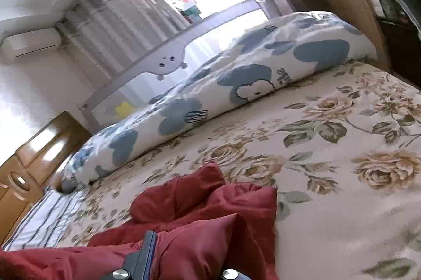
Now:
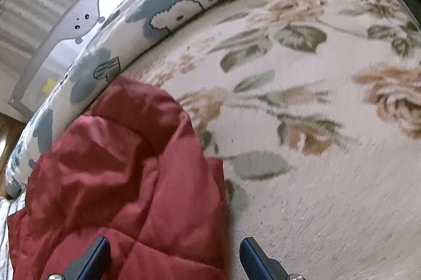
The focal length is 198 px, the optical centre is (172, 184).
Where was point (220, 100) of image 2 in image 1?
[281, 163]
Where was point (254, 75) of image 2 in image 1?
[301, 153]
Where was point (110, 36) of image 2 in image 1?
[203, 91]
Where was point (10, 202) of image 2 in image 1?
[61, 195]
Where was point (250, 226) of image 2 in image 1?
[290, 221]
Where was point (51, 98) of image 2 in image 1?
[137, 122]
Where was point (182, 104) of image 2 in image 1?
[258, 160]
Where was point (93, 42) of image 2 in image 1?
[186, 89]
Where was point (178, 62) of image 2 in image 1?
[256, 132]
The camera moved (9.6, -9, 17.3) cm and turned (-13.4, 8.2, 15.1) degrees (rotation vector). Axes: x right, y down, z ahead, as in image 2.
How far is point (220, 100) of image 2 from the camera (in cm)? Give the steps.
In image 1: (281, 163)
Lens distortion: too large to triangulate
Depth ≈ 22.3 cm
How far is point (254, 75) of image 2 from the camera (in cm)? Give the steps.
In image 1: (301, 153)
Lens distortion: too large to triangulate
Depth ≈ 20.2 cm
